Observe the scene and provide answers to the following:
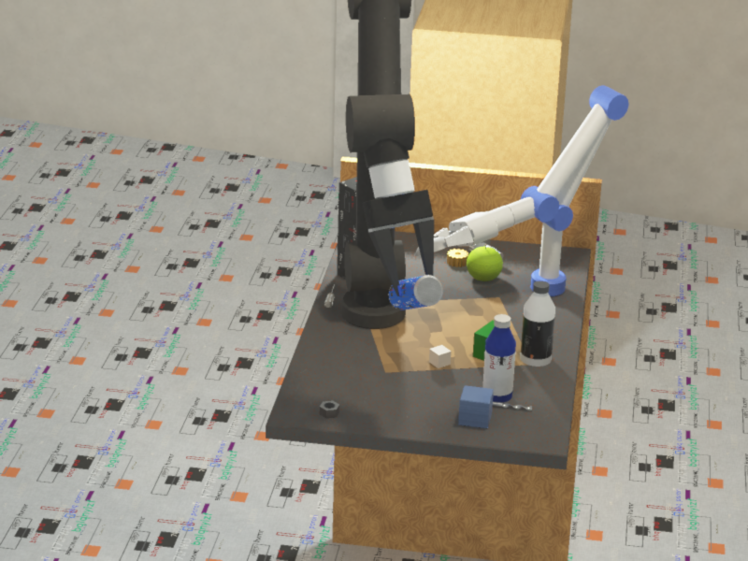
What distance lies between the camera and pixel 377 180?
10.790 feet

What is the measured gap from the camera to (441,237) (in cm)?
370.9

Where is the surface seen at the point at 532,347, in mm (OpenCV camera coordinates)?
(302, 127, 3629)

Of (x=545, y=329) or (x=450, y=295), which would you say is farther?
(x=450, y=295)

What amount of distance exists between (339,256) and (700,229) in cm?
255.0

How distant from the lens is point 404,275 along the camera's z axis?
3731 mm

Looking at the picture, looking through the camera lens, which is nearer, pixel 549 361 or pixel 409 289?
pixel 409 289

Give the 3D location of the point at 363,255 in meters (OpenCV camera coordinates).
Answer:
(-0.021, -0.048, 3.718)

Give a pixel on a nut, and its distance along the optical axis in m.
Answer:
(329, 409), 3.447 m

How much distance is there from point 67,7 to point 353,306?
10.545 feet

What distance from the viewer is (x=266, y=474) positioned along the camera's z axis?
15.844 feet

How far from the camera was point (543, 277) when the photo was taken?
3.906m

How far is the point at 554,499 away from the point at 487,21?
4.007ft

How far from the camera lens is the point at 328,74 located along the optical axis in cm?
644.7

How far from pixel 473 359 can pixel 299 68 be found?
2.974 meters

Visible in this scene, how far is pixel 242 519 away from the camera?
4.646m

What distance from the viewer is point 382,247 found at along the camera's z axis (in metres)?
3.288

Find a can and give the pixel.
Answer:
[417,293]

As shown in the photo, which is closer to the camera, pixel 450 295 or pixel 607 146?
pixel 450 295
